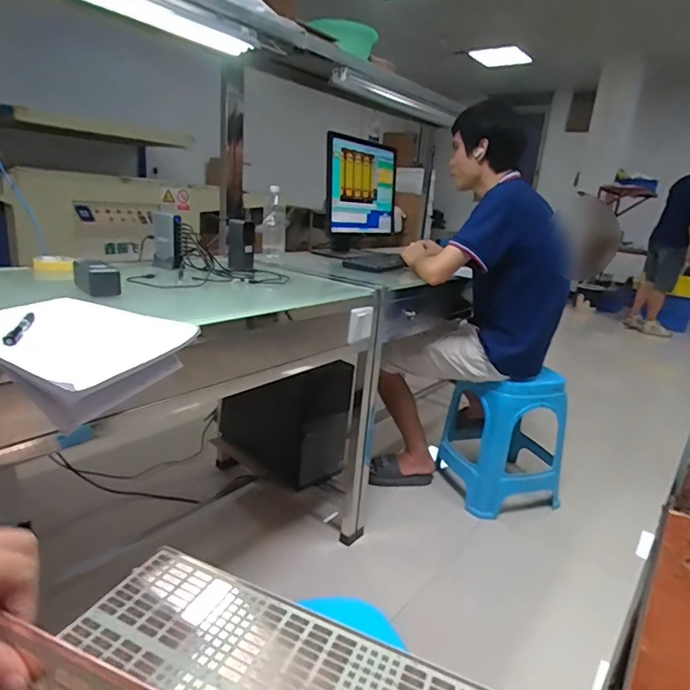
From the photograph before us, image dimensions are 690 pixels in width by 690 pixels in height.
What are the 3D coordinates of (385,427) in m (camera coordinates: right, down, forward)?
(0.168, 0.341, 2.020)

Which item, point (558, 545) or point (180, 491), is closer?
point (558, 545)

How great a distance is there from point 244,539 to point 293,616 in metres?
0.863

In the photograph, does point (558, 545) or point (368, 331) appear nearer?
point (368, 331)

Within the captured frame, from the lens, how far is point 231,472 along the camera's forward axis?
1716 millimetres

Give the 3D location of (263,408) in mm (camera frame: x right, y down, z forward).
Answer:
(-273, 214, 1634)

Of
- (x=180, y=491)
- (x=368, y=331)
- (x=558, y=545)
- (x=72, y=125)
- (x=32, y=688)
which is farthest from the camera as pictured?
(x=72, y=125)

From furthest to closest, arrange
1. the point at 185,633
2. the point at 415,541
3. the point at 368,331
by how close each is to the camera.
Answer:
the point at 415,541 > the point at 368,331 > the point at 185,633

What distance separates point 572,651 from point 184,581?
100.9 centimetres

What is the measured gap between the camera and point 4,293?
3.454 ft

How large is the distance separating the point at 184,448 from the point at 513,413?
3.573 ft

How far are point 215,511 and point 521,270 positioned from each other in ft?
3.622

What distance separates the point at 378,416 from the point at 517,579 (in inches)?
33.02

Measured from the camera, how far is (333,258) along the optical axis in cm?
177.3

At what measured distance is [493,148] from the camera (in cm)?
142.6

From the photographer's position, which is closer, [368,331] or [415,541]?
[368,331]

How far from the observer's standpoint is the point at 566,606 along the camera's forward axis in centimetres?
128.2

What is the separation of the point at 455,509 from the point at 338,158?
1208 millimetres

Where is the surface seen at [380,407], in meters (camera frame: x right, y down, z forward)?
(0.150, 0.260, 2.041)

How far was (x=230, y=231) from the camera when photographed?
4.461ft

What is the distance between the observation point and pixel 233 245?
133.4cm

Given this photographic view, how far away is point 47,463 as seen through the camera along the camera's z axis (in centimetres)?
142.4

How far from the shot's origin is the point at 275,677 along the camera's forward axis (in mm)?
501
